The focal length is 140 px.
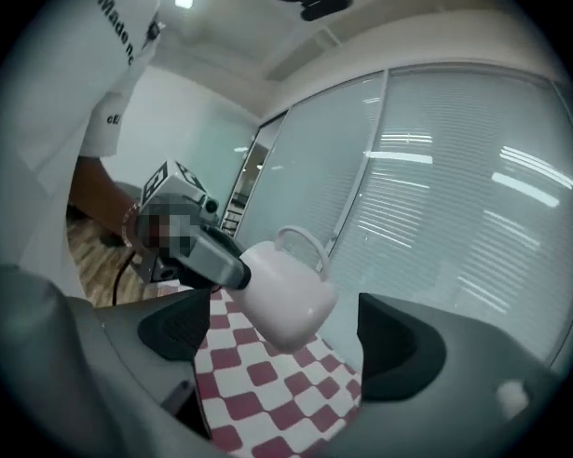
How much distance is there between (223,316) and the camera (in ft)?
1.468

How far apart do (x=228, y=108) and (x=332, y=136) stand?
1.935 meters

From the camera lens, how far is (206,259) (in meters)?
0.108

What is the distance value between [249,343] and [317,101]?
170.6cm

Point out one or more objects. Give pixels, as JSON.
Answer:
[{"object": "cup", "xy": [289, 290]}]

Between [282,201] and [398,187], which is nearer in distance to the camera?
[398,187]

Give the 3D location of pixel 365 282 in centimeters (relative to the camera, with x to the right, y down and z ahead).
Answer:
(31.7, 21.5, 50.5)

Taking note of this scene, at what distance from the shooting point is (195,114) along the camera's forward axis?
1470 mm

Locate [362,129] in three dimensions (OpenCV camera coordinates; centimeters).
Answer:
(42.5, -54.8, 63.1)

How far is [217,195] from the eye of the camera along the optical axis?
2.144 metres

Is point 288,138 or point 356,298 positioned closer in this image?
point 356,298

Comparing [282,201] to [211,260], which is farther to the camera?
[282,201]

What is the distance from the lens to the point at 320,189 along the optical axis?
784mm

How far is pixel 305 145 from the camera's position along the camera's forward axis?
0.988 m

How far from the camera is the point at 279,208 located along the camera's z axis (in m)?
1.038

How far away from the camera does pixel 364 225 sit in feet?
1.852

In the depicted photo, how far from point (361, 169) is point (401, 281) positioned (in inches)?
20.26

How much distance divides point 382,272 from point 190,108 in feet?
8.966
